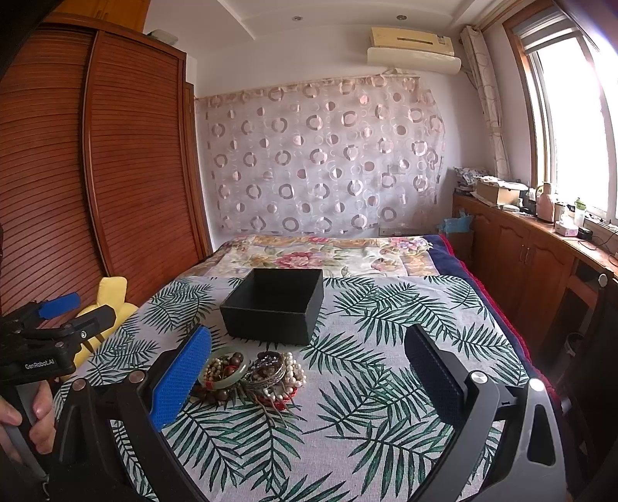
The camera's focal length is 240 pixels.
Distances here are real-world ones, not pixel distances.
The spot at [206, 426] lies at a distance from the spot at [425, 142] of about 2.30 m.
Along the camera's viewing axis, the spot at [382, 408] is 0.20 m out.
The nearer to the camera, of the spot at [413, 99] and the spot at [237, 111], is the spot at [413, 99].
